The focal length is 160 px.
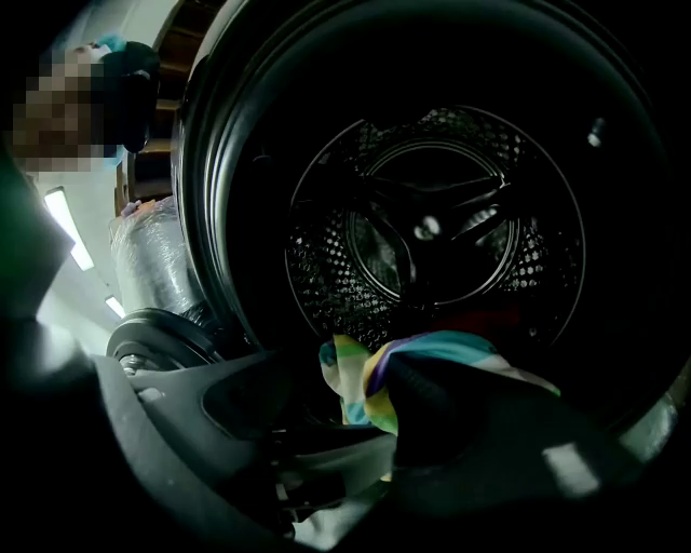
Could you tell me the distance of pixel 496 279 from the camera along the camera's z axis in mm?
371

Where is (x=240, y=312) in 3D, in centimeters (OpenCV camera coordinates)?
(-12.2, 4.8, 16.8)

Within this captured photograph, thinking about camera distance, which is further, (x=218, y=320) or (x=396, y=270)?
(x=396, y=270)

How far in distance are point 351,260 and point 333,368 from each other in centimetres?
42.5

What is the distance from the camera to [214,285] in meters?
0.18

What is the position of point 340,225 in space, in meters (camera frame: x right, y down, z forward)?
(-0.015, -0.150, 0.522)

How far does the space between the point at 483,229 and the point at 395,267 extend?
0.28m

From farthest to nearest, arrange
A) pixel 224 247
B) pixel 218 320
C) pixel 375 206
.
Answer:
pixel 375 206
pixel 218 320
pixel 224 247

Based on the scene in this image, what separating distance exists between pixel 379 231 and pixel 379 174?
16.8 centimetres

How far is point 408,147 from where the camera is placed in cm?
34.6

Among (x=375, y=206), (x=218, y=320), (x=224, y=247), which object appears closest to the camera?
(x=224, y=247)

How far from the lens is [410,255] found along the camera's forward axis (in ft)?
1.51

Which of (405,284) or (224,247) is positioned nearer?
(224,247)

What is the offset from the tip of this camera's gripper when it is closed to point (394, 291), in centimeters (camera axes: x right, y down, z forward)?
(17.8, 1.6, 44.4)

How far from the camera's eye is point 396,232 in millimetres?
453

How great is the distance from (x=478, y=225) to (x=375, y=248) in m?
0.32

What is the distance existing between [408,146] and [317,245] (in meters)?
0.36

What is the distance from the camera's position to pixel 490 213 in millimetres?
323

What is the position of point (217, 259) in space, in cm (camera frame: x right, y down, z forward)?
(-12.7, -1.1, 13.9)

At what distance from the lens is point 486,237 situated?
355mm

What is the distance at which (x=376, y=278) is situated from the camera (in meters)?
0.57

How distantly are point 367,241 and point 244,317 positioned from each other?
444 millimetres

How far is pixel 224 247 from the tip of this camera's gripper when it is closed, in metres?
0.13

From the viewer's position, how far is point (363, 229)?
1.739 feet

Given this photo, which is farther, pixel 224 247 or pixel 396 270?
pixel 396 270

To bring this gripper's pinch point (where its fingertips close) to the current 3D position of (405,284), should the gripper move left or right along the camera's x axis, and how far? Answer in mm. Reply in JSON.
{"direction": "right", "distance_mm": 203}
